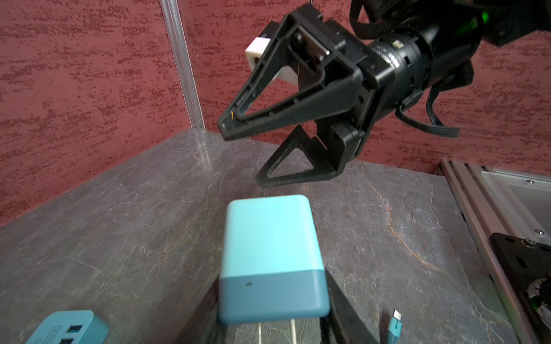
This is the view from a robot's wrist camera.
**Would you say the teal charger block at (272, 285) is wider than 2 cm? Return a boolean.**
true

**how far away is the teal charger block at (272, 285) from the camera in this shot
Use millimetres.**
70 mm

